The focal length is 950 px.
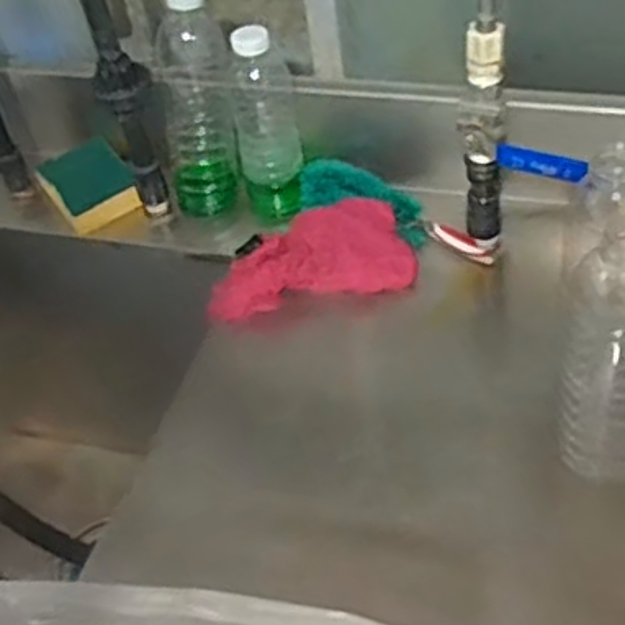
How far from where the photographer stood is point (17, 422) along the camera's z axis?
1.222m

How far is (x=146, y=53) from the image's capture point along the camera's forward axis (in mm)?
1035

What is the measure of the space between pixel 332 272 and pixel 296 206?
120 millimetres

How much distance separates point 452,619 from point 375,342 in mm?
223

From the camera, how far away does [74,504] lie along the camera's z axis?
116.8cm

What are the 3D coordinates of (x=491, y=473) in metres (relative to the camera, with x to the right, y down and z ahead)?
(0.124, 0.111, 0.660)

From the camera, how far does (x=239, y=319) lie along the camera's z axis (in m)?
0.774

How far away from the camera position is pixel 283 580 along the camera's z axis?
2.032ft

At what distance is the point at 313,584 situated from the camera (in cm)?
61.7

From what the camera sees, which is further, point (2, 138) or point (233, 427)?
point (2, 138)

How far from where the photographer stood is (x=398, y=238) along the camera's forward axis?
0.790m

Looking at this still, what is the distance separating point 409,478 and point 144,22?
1.992 feet

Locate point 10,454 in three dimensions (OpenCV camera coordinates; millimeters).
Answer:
(-376, 176, 1199)

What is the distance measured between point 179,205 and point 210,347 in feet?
0.647

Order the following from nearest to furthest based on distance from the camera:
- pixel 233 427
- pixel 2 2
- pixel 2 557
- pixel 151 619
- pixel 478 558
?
1. pixel 151 619
2. pixel 478 558
3. pixel 233 427
4. pixel 2 2
5. pixel 2 557

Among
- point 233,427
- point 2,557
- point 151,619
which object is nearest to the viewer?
point 151,619

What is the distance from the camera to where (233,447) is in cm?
69.1

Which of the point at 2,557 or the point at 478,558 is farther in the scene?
the point at 2,557

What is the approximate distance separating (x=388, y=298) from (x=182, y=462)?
8.59 inches

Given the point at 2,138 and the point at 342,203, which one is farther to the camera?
the point at 2,138

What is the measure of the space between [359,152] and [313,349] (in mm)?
242

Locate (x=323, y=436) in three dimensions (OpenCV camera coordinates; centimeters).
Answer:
(0.8, 8.9, 69.2)

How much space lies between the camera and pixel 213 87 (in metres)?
0.844
